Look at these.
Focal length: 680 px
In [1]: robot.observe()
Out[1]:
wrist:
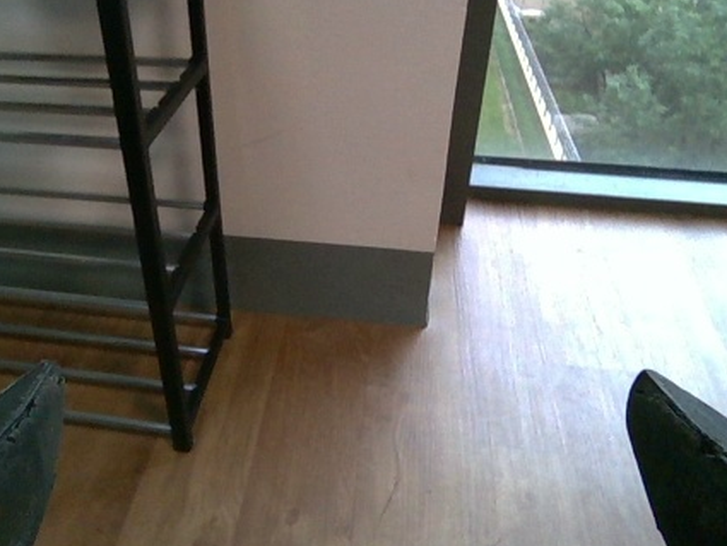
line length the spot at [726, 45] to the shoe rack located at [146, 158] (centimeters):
91.3
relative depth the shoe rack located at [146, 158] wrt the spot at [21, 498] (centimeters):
44.6
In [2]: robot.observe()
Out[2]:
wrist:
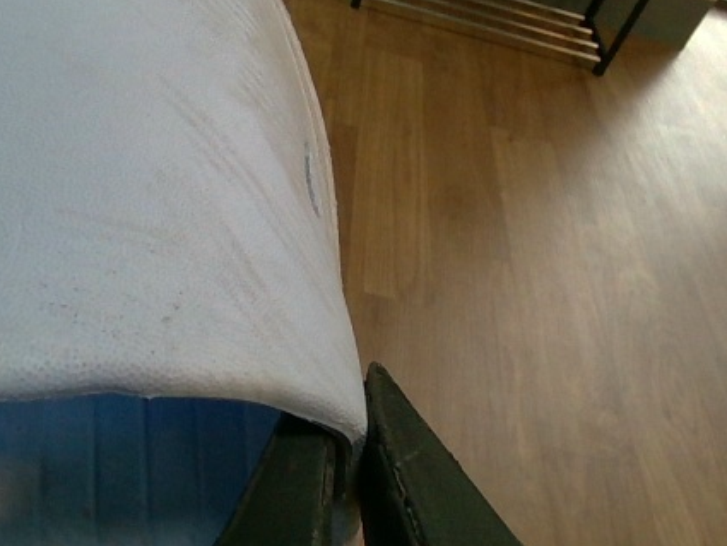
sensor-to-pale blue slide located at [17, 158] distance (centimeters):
6.8
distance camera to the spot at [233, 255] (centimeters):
7.6
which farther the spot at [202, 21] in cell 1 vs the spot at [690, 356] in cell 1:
spot at [690, 356] in cell 1
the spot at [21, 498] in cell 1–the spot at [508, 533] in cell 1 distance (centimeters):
65.8
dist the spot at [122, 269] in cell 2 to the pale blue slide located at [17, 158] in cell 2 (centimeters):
1.7
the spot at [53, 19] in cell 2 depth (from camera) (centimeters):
7.9
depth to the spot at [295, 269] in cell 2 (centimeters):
8.3
